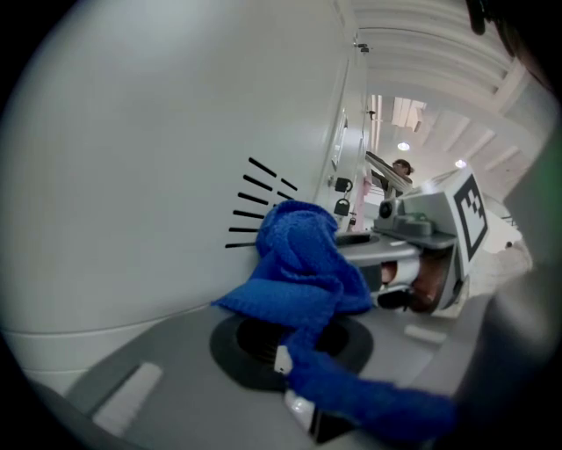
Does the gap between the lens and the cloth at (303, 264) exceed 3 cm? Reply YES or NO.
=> YES
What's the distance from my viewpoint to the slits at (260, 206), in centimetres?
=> Depth: 9.9 cm.
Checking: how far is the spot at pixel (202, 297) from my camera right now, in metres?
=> 0.076 m.
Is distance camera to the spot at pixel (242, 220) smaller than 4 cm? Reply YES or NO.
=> NO
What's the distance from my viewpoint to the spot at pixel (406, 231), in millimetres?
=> Maybe 82 mm.
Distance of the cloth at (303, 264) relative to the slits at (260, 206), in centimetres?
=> Estimated: 5.4 cm.
